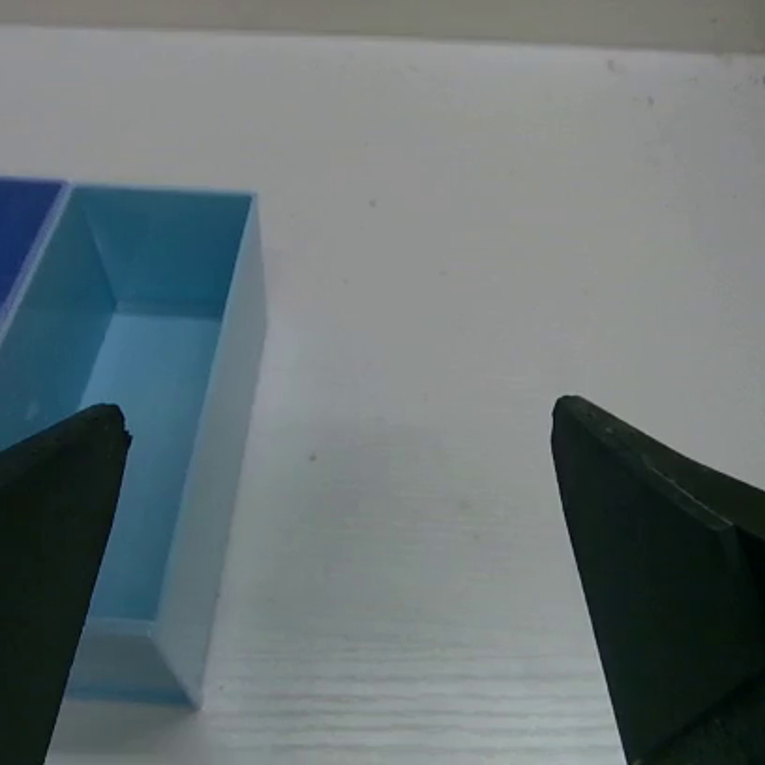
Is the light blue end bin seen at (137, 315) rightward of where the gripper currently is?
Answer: No
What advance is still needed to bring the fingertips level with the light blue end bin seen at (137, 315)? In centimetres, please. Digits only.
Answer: 13.0
